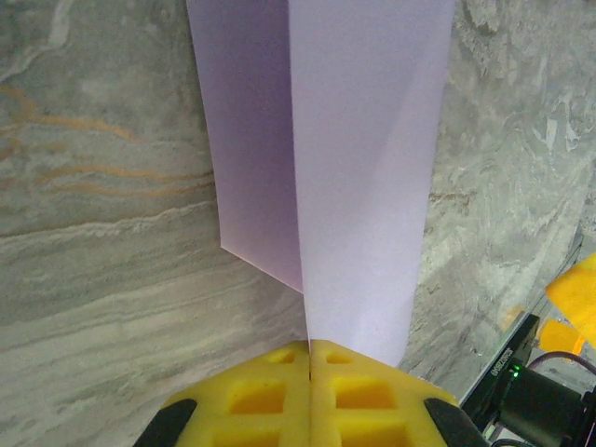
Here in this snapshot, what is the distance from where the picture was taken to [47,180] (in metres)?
0.06

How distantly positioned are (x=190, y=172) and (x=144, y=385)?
0.05 m

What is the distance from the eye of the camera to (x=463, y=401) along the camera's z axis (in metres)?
0.31

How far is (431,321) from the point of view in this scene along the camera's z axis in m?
0.20

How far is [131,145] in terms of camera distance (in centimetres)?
7.0

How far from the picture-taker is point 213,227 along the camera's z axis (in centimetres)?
8.8

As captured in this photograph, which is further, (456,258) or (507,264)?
(507,264)

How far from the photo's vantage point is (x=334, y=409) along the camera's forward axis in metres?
0.06

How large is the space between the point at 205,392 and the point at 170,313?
26 mm

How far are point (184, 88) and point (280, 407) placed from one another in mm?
67

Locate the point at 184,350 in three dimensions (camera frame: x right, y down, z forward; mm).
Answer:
(-30, 32, 92)

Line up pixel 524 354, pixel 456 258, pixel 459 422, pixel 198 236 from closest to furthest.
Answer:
pixel 459 422, pixel 198 236, pixel 456 258, pixel 524 354

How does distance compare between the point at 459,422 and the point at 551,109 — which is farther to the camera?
the point at 551,109

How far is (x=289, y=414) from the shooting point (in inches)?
2.33

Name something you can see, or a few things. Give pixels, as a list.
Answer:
- paper (363, 167)

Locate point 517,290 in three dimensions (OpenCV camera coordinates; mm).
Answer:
(197, 61, 332)

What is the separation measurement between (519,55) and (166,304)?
8.08 inches

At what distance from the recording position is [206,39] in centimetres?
7.0
